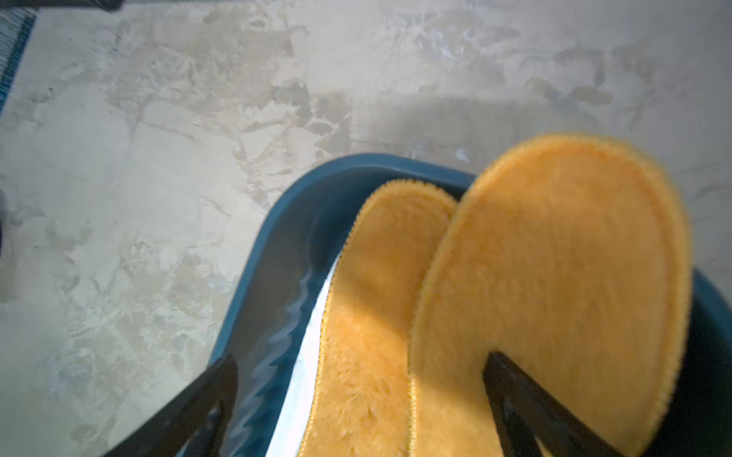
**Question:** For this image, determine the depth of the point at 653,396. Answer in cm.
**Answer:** 7.3 cm.

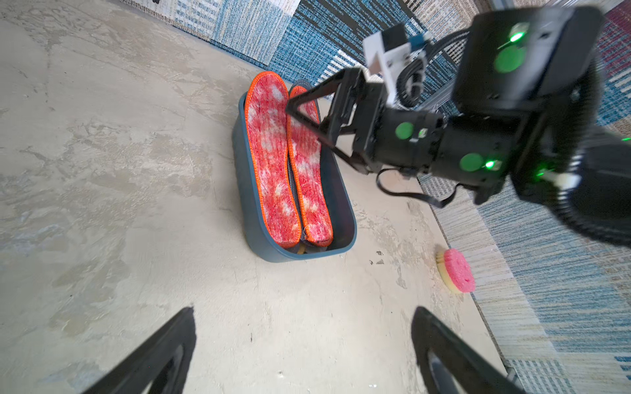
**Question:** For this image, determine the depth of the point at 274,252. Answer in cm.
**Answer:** 24.4 cm.

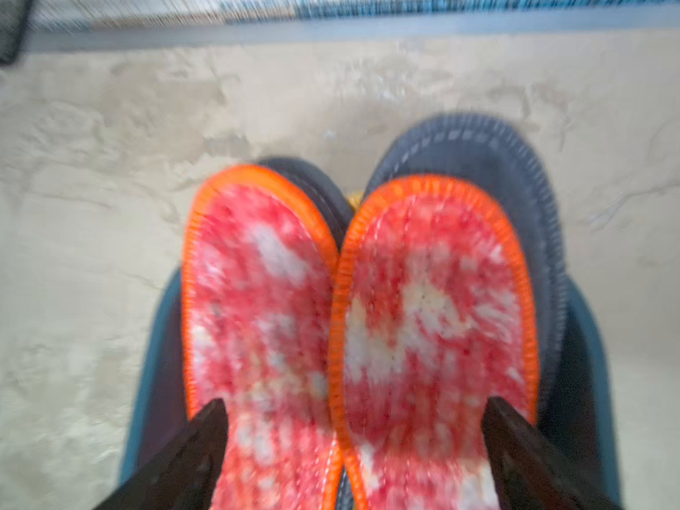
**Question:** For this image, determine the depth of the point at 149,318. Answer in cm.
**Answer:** 20.3 cm.

